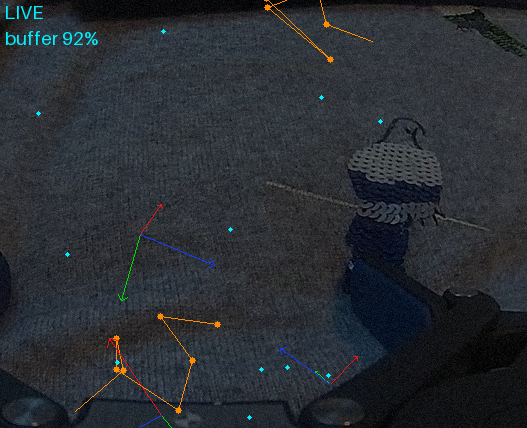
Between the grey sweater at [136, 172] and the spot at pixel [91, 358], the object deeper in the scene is the grey sweater at [136, 172].
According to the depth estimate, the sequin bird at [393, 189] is 0.170 meters from the camera.
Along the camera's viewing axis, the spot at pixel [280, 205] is 0.161 meters out.
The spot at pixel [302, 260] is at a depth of 0.148 meters.
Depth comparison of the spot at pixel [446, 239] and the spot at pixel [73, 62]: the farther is the spot at pixel [73, 62].
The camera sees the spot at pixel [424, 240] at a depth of 0.156 meters.
